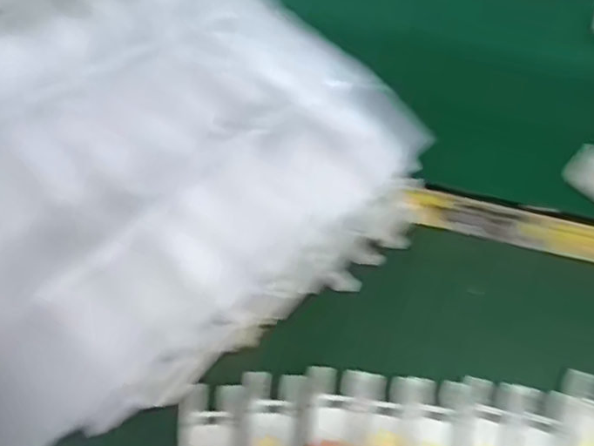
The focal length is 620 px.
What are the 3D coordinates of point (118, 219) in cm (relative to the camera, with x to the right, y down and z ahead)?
(-12.9, -0.2, 43.5)

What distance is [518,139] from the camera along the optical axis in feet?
2.004

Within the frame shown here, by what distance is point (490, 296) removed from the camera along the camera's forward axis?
0.594m

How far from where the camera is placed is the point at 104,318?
0.412 metres

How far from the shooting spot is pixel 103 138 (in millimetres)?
452

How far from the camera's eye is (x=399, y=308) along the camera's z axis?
609 millimetres

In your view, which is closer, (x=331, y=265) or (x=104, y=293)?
(x=104, y=293)

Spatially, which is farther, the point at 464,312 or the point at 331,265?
the point at 464,312

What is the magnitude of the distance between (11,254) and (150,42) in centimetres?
20.5

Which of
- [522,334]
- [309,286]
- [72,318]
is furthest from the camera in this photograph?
[522,334]

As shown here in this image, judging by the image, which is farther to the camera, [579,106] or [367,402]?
[579,106]

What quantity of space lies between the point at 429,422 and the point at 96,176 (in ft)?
1.053

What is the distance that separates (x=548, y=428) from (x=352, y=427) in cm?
15.7

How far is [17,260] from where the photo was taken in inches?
15.94

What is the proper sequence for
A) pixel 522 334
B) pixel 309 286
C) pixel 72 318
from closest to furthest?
1. pixel 72 318
2. pixel 309 286
3. pixel 522 334

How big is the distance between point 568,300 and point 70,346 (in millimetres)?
428

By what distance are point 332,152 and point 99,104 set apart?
0.184 meters

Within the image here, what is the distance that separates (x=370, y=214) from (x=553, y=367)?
0.762ft

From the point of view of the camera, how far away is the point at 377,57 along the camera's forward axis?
0.607 m

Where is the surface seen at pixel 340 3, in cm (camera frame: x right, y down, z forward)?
(4.1, -21.1, 60.5)

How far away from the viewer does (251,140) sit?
480mm

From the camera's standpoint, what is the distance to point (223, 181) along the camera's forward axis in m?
0.464

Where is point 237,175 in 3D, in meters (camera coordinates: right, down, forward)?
(-0.046, -0.036, 0.469)
